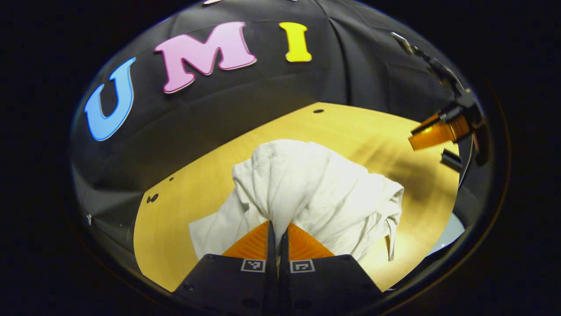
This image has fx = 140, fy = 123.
camera depth of the wooden table at (193,188): 14.0 inches
the point at (297,97) or the point at (183,116) farther away: the point at (297,97)
closer to viewer the point at (202,68) vs the point at (335,110): the point at (202,68)
the point at (175,145) range from camera: 17.1 inches
depth reading for the point at (216,187): 12.9 inches
camera range to the point at (325,138): 15.3 inches
distance from the point at (335,110) to the wooden table at (193,188): 26.1 inches
point-to-point distance the point at (216,187)–the point at (202,68): 17.6 inches
